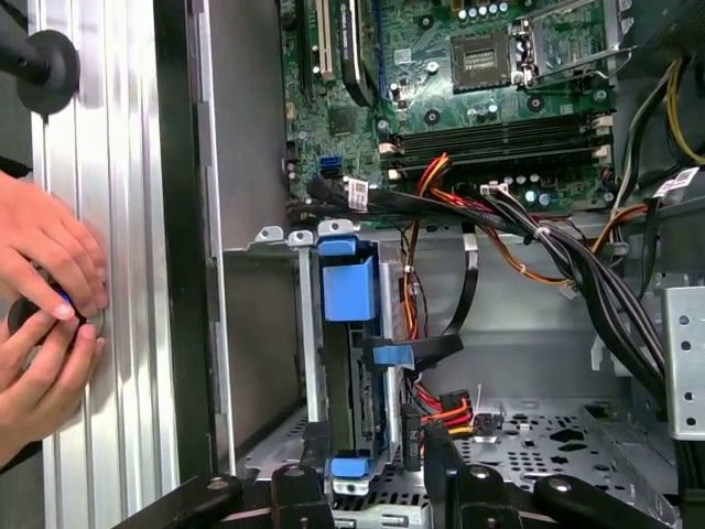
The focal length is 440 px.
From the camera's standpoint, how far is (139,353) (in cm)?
41.9

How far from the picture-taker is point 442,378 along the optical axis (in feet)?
1.149

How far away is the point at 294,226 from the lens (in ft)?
1.179

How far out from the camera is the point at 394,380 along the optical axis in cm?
21.6

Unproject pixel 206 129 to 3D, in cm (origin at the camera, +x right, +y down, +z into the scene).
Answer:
(-7.0, -6.8, 21.3)

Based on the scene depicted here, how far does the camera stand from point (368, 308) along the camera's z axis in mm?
207

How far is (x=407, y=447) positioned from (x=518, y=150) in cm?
22.9

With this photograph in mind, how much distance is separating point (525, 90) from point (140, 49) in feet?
1.170

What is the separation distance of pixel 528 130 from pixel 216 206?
0.229 metres

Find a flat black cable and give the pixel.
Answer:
(393, 354)

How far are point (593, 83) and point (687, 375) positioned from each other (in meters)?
0.224

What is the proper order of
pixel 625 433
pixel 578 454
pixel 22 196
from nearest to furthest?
pixel 578 454, pixel 625 433, pixel 22 196

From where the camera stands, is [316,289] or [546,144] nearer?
[316,289]

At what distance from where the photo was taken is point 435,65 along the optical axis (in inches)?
13.04

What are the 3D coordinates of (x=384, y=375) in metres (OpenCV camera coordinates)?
(0.017, 0.052, 0.215)

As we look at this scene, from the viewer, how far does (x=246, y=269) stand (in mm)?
288

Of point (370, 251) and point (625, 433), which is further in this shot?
point (625, 433)

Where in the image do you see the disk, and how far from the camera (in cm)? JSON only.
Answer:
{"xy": [350, 288], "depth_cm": 20.7}

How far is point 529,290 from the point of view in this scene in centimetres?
33.5
